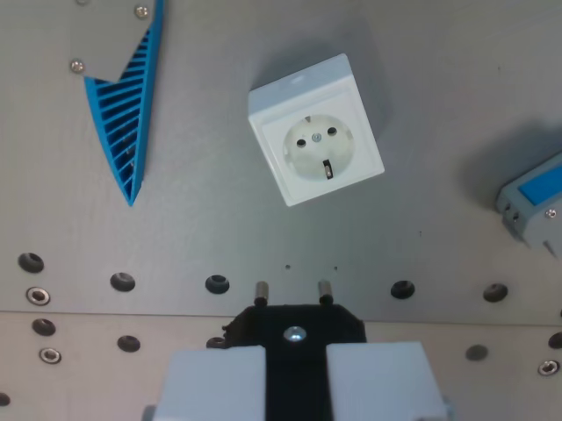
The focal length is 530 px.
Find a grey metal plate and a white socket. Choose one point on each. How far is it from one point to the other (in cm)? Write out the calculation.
Grey metal plate: at (457, 78), depth ≈ 32.9 cm
White socket: at (309, 122), depth ≈ 29.3 cm
Offset across the image ≈ 9.8 cm
Depth offset = 32.9 - 29.3 = 3.6 cm
Distance = √(offset across the image² + depth offset²) = √(9.8² + 3.6²) = 10.4 cm
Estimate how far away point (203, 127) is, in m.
0.341
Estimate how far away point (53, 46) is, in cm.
31.6
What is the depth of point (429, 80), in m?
0.329
